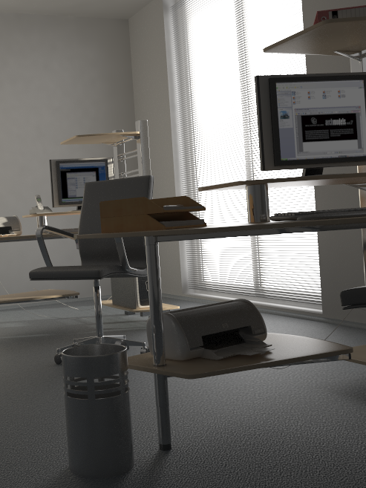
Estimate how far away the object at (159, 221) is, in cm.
237.2
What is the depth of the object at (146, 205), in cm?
237.2
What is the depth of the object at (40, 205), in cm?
512.9
